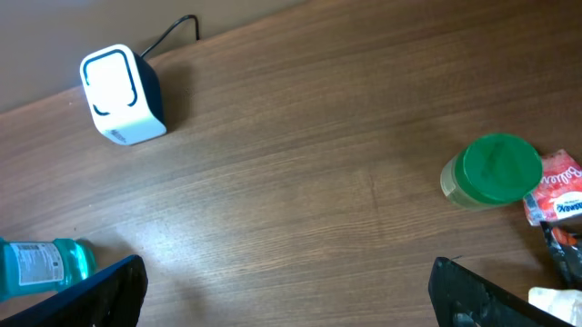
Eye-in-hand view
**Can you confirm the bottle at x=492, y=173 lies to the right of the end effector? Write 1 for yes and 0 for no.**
1

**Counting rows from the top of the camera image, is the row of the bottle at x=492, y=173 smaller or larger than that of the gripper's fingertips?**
smaller

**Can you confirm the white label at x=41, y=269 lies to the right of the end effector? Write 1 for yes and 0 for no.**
0

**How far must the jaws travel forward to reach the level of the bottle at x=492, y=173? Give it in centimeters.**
17.4 cm

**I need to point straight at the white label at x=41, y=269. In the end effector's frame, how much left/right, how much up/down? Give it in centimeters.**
left by 31.6 cm, then down by 20.7 cm

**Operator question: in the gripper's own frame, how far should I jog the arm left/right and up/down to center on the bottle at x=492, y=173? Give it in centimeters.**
right by 19.0 cm, then down by 5.2 cm

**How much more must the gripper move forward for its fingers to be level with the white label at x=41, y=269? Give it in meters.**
0.208 m

